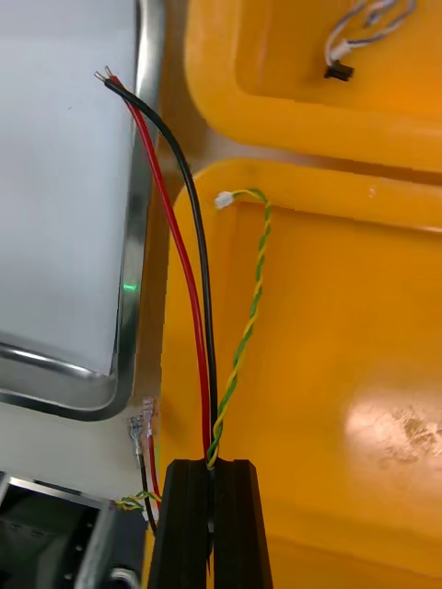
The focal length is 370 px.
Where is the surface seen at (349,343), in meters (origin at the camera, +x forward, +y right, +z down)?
(0.217, 0.082, 0.030)

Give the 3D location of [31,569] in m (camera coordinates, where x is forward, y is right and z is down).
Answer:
(0.446, -0.225, 0.342)

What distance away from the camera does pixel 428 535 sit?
0.879 feet

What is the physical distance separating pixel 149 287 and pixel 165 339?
0.074m

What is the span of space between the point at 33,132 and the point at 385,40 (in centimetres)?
17.9

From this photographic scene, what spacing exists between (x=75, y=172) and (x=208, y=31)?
0.117 metres

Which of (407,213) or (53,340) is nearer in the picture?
(407,213)

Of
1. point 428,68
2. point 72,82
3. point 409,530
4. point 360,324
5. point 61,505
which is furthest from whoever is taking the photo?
point 61,505

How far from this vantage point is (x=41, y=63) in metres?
0.181

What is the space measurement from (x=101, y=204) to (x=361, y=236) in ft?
0.472

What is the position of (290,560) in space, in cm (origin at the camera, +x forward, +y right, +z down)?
(28.5, 6.1, 21.1)

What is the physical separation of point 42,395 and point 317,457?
0.192m

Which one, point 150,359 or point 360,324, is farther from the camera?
point 150,359

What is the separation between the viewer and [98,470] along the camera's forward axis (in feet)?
0.983

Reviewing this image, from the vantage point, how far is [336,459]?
0.831 ft

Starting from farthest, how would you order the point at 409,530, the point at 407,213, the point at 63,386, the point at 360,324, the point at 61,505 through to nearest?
the point at 61,505 → the point at 409,530 → the point at 63,386 → the point at 360,324 → the point at 407,213

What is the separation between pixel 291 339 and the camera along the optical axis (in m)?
0.223

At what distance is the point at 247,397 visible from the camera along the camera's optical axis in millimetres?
244

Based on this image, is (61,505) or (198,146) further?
(61,505)

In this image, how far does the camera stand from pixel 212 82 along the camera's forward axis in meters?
0.117

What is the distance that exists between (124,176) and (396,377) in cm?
19.9

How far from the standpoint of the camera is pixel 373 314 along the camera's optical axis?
0.208 metres

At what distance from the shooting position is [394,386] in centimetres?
22.4
